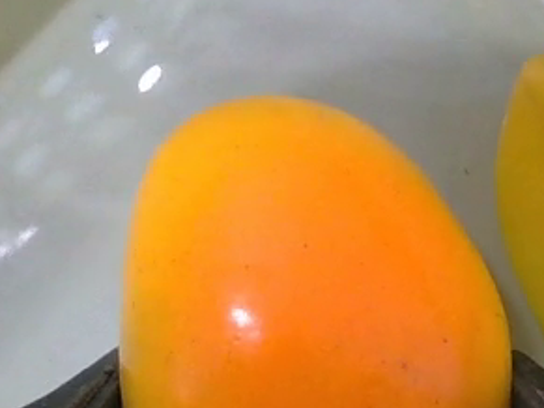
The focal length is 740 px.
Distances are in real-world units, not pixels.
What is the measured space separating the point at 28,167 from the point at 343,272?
0.271 feet

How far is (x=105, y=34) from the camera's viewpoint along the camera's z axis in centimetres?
15.8

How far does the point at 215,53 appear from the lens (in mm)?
158

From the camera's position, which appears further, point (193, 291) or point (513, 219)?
point (513, 219)

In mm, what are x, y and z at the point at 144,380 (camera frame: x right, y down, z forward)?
(-19, 26, 110)

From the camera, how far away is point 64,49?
159 millimetres

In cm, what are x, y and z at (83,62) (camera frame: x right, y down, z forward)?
(-3.8, -2.8, 15.9)

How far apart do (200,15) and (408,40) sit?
4.3 cm

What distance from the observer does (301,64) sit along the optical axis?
157 millimetres

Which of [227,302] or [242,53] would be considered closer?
[227,302]

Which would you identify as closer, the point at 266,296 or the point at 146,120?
the point at 266,296

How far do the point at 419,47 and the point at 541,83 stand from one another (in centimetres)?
3.2

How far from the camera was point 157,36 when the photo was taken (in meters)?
0.159

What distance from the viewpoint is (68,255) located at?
0.159 m

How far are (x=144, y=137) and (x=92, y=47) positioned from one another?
21 mm

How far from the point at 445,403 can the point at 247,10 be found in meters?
0.093

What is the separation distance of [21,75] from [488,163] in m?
0.098

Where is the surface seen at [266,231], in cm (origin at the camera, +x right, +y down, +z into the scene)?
(-0.1, 0.4, 10.7)

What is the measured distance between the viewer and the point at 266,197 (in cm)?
11.0

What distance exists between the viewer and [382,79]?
0.513 ft

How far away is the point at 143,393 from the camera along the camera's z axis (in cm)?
11.0
